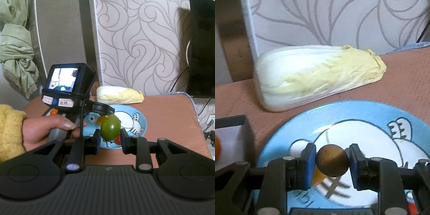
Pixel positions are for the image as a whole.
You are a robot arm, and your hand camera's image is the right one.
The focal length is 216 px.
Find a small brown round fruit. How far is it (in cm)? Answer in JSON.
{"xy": [332, 160], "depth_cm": 12.8}
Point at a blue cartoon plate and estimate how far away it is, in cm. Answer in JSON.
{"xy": [419, 128], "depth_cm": 23.4}
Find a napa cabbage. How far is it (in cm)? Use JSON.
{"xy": [319, 75], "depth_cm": 27.0}
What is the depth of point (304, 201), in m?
0.194
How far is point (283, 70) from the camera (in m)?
0.253
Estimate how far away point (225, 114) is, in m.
0.290
